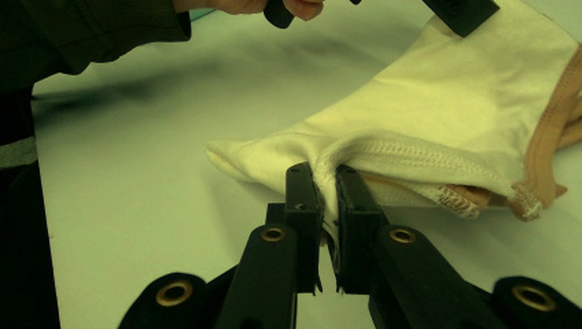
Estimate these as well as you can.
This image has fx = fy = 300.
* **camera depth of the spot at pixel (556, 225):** 15 cm
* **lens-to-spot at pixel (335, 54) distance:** 27 cm
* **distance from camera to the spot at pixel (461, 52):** 19 cm
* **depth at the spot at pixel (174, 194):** 20 cm
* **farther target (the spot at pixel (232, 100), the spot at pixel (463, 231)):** the spot at pixel (232, 100)
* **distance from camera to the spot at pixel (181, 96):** 26 cm
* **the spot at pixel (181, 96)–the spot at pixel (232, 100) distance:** 5 cm
